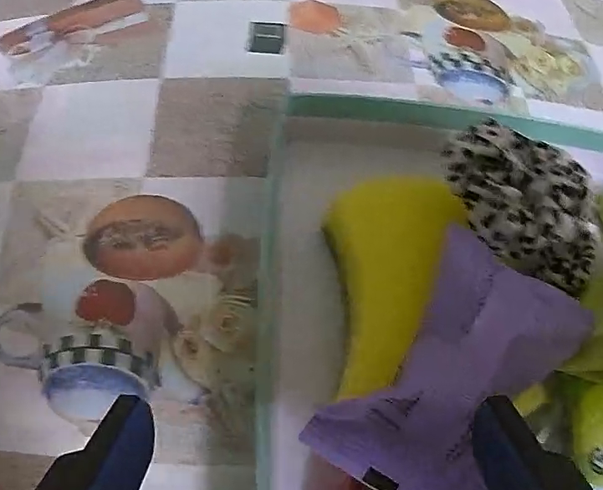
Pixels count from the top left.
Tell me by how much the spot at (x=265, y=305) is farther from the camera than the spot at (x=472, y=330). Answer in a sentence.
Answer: I'd say 4.0 centimetres.
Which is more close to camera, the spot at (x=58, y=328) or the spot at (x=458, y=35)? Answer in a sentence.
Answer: The spot at (x=58, y=328) sits closer.
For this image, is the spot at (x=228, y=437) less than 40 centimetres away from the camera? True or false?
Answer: True
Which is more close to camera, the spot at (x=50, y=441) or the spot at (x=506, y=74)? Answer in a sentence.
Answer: The spot at (x=50, y=441) sits closer.
